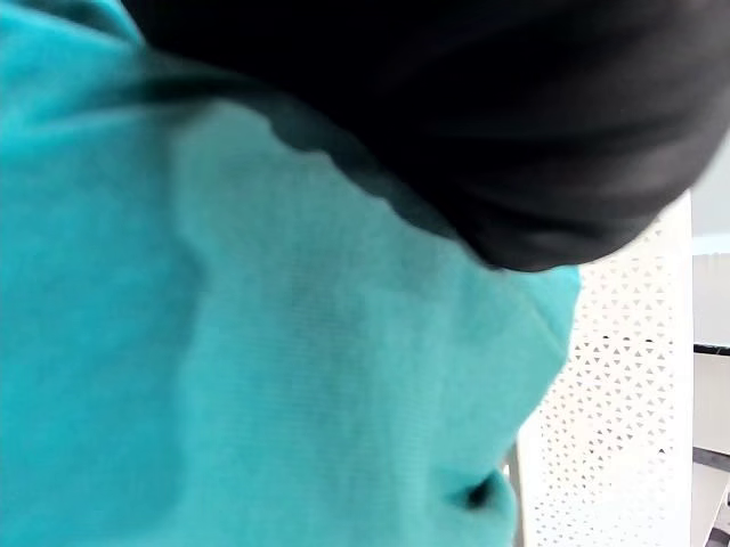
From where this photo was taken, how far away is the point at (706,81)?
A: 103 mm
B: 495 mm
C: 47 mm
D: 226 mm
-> C
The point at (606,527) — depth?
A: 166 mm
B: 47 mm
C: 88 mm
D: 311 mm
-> D
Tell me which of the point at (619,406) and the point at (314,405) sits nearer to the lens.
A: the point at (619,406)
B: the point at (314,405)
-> B
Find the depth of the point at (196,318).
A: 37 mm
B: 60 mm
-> B
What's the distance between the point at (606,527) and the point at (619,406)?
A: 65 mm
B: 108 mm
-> B
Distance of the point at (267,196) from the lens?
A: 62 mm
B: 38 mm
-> A
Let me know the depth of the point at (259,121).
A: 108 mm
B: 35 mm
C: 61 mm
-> C
